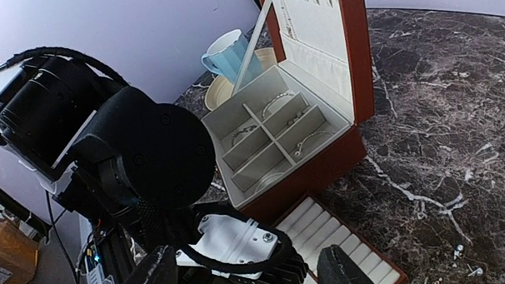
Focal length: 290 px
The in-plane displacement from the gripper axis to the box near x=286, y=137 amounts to 5 centimetres to the right and 11 centimetres down.
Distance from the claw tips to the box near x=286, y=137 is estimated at 31 centimetres.
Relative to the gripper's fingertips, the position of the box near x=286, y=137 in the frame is higher.
